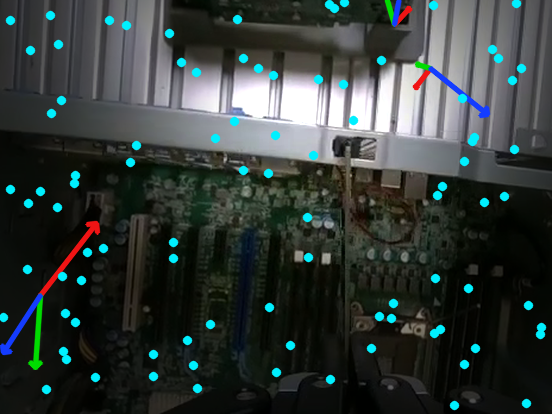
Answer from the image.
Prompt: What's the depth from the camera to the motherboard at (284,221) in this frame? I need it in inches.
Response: 14.3 inches

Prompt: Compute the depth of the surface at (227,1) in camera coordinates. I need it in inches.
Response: 12.8 inches

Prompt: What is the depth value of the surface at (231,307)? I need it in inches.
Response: 14.3 inches

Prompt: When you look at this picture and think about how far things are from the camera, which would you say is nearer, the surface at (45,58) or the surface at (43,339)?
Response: The surface at (43,339)

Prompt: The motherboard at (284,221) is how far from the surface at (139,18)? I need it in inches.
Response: 7.8 inches

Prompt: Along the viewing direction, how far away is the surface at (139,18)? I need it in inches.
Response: 14.8 inches

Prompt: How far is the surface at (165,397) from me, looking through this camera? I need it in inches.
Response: 14.2 inches

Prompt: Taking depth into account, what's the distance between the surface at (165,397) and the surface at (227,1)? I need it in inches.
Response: 11.6 inches

